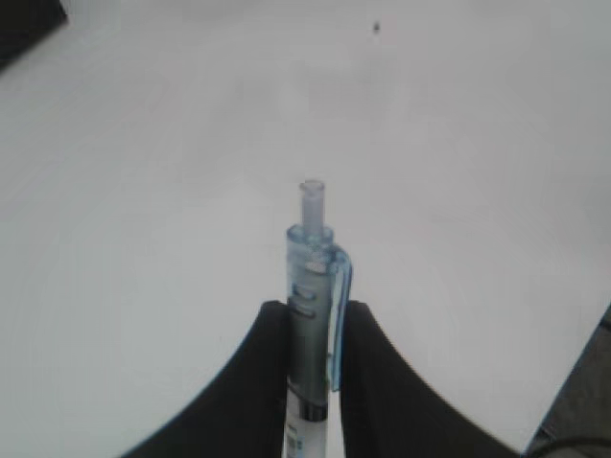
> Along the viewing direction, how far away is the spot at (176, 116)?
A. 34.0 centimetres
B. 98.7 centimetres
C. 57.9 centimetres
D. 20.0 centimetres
A
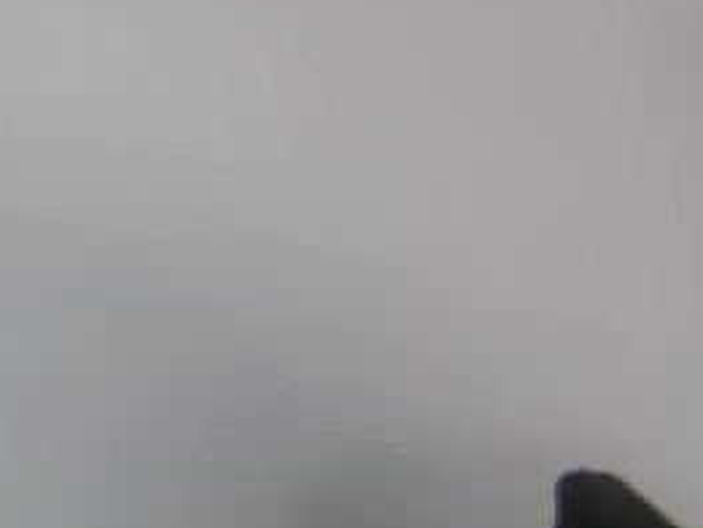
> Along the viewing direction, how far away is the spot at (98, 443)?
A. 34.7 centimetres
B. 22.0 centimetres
A
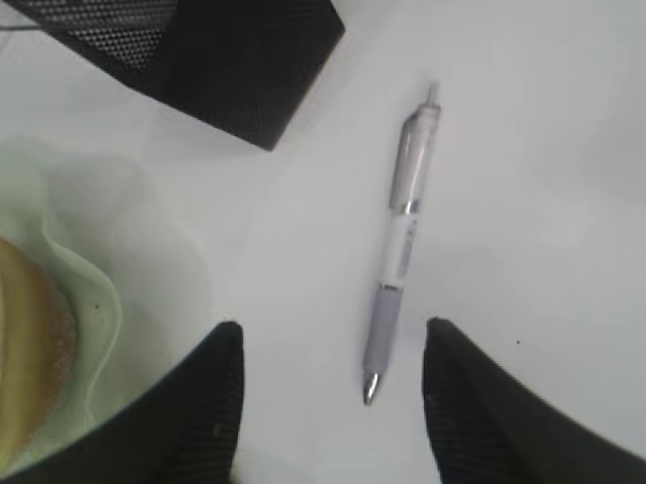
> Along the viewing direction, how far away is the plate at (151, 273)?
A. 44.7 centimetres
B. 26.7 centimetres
B
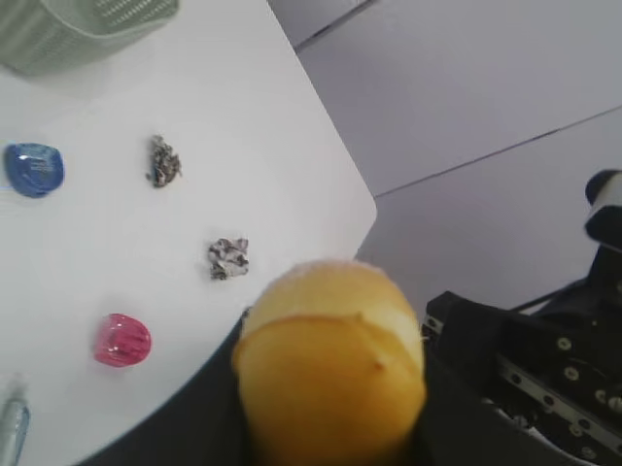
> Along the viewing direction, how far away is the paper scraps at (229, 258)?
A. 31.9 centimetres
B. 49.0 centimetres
B
